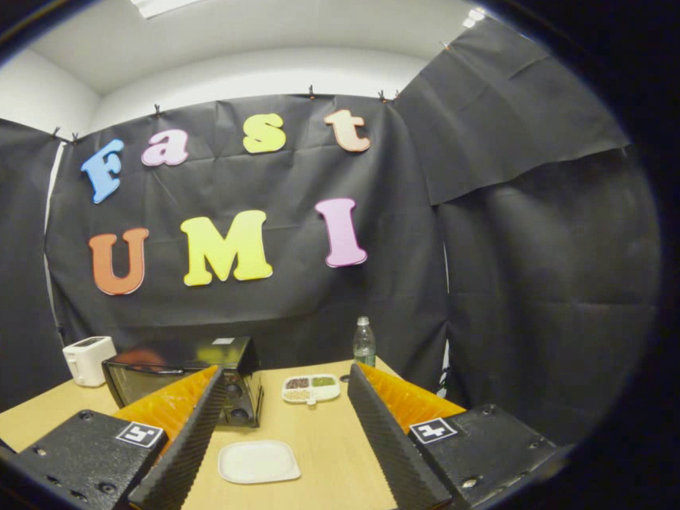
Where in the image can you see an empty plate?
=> column 258, row 461
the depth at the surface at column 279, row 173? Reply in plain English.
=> The distance between the lens and the surface at column 279, row 173 is 40.4 inches.
